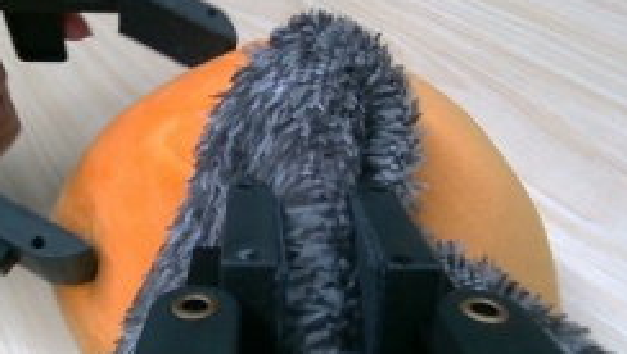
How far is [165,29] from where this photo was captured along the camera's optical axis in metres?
0.167

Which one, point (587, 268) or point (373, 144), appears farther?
point (587, 268)

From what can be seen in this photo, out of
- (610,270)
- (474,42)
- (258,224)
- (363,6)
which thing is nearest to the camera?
(258,224)

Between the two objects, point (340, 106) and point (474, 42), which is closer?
point (340, 106)

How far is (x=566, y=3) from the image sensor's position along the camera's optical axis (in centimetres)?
29.7

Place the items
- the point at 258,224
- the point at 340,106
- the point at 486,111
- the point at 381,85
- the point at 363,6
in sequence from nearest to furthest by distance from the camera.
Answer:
the point at 258,224
the point at 340,106
the point at 381,85
the point at 486,111
the point at 363,6

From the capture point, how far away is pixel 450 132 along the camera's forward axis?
5.67 inches

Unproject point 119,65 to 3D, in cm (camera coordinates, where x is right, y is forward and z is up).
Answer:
(-11.6, 32.3, 6.7)

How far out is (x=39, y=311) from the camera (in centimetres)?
22.0

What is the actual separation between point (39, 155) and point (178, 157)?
195 millimetres

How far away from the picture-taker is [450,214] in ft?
0.415

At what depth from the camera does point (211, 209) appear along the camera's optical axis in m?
0.098

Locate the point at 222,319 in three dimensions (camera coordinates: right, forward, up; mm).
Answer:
(-11, 64, -17)

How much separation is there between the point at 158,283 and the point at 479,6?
0.265 meters

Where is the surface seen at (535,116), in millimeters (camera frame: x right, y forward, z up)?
(94, 251, 26)

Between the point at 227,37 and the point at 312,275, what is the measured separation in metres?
0.098

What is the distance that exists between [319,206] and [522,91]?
0.198 metres

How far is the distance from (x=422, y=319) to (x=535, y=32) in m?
0.249

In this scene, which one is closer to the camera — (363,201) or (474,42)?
(363,201)

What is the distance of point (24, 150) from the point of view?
0.941 ft

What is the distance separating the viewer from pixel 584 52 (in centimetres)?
27.2

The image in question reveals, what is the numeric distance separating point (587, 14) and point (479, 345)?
27.1cm

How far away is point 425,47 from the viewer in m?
0.292
